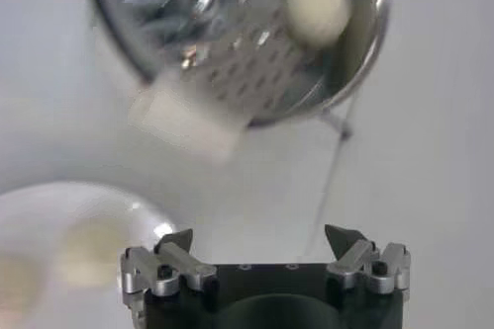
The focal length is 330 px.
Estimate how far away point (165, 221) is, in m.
0.42
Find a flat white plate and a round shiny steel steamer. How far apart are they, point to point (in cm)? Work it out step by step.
Flat white plate: pixel (37, 239), depth ~ 36.8 cm
Round shiny steel steamer: pixel (244, 41), depth ~ 34.4 cm
Offset across the image ~ 31.8 cm
Depth offset = 36.8 - 34.4 = 2.4 cm
Total distance = sqrt(offset across the image**2 + depth offset**2) = sqrt(31.8**2 + 2.4**2) = 31.9 cm
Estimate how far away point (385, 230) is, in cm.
61.0
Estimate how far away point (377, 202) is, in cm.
60.5
